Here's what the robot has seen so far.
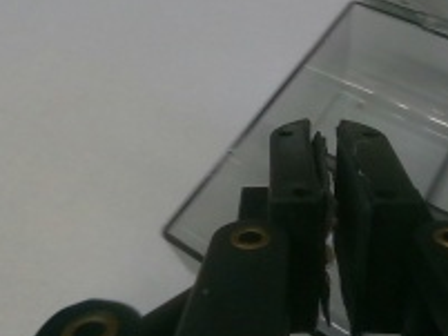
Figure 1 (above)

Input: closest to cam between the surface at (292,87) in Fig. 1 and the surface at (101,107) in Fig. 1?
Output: The surface at (292,87) in Fig. 1 sits closer.
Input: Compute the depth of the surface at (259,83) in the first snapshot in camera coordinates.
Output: Looks like 23.6 centimeters.
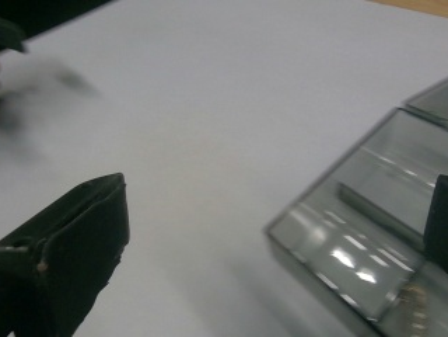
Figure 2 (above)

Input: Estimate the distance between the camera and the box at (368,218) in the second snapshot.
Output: The camera is 18.7 centimeters from the box at (368,218) in the second snapshot.
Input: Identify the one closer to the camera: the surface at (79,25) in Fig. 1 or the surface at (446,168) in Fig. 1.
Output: The surface at (446,168) in Fig. 1 is closer to the camera.
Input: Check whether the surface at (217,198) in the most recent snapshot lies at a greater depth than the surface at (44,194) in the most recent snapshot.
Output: no
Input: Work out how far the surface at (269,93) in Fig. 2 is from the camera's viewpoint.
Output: The depth is 29.7 centimeters.
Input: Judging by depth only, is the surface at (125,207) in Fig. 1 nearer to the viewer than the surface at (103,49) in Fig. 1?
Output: yes
